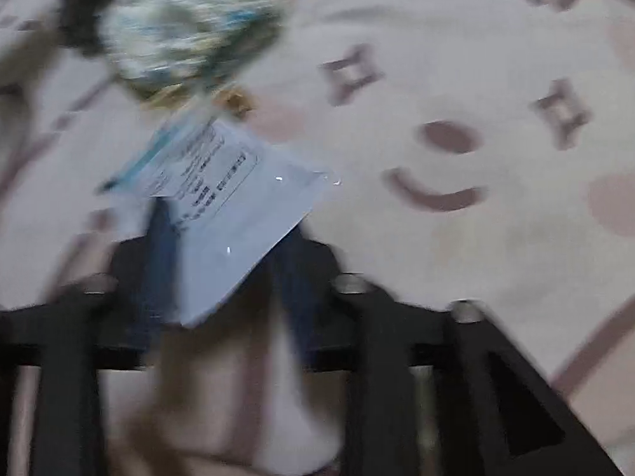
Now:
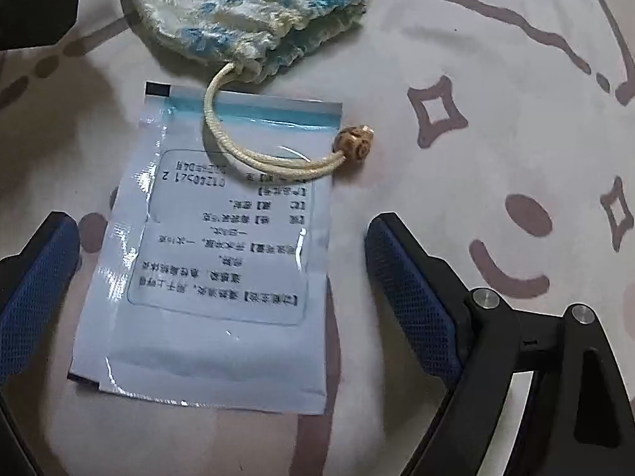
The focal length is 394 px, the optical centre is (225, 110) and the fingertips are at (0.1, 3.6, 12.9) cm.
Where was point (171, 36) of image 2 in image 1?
[137, 78]
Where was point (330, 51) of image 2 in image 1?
[261, 53]
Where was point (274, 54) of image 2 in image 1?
[213, 69]
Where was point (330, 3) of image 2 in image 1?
[247, 19]
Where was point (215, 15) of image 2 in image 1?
[163, 54]
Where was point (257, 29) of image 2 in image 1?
[191, 55]
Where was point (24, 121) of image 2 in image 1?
[50, 163]
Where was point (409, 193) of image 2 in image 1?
[326, 143]
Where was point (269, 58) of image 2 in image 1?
[207, 73]
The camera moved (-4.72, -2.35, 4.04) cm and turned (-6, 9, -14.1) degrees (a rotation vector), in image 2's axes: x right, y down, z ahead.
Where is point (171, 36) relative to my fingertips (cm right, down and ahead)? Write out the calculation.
Same point in image 1: (137, 78)
Lens distortion: small
Corrected for the turn = (137, 78) rotated by (6, -9, 14.1) degrees = (84, 4)
Shift in x = 84 - 171 = -87 px
Pixels from centre = 84 - 225 = -141 px
Depth = (focal length × move right - pixels from centre × move ahead) / shift = (394 × (-4.72) - (-141) × 4.04) / (-87) = (-1859.68 - (-569.64)) / (-87) = -1290.04 / (-87) = 14.8 cm
Right of the camera = (x - centre x) × depth / focal length = (171 - 225) × 14.8 / 394 = -2.0 cm
Down from the camera = (y - centre y) × depth / focal length = (36 - 110) × 14.8 / 394 = -2.8 cm
Offset = (right, down, depth) - fingertips = (-2.0, -2.8, 14.8) - (0.1, 3.6, 12.9) = (-2.1, -6.4, 1.9) cm
Between the fingers? no
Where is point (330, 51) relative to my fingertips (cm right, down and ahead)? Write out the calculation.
Same point in image 1: (261, 53)
Lens distortion: small
Corrected for the turn = (261, 53) rotated by (6, -9, 14.1) degrees = (218, 14)
Shift in x = 218 - 330 = -112 px
Pixels from centre = 218 - 225 = -7 px
Depth = (focal length × move right - pixels from centre × move ahead) / shift = (394 × (-4.72) - (-7) × 4.04) / (-112) = (-1859.68 - (-28.28)) / (-112) = -1831.4 / (-112) = 16.4 cm
Right of the camera ≈ 4.5 cm
Down from the camera ≈ -2.5 cm
Offset = (right, down, depth) - fingertips = (4.5, -2.5, 16.4) - (0.1, 3.6, 12.9) = (4.4, -6.1, 3.5) cm
Between the fingers? no
